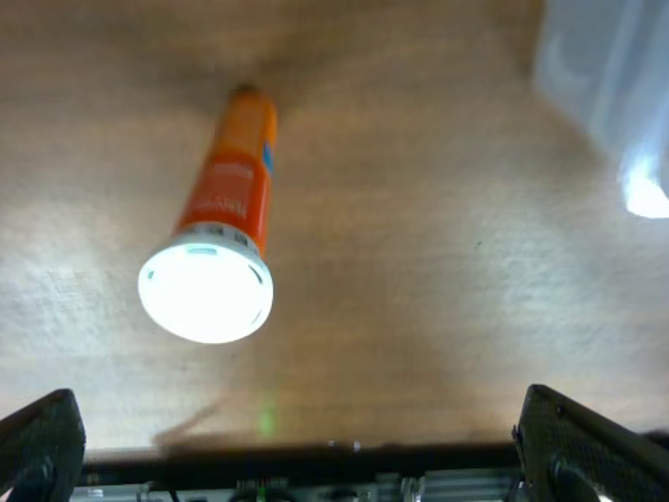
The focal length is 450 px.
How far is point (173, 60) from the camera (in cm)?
21.0
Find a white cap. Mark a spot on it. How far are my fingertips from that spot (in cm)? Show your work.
Where the fingertips would meet: pixel (300, 412), depth: about 9.5 cm
White cap: pixel (206, 280), depth: about 12.2 cm
Forward = object depth - fingertip depth = 12.2 - 9.5 = 2.7 cm
Right of the fingertips: about -2.5 cm
Down from the fingertips: about -2.6 cm
Distance = sqrt(forward^2 + right^2 + down^2) = sqrt(2.7^2 + (-2.5)^2 + (-2.6)^2) = 4.5 cm
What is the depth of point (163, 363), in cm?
33.1
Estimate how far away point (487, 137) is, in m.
0.23
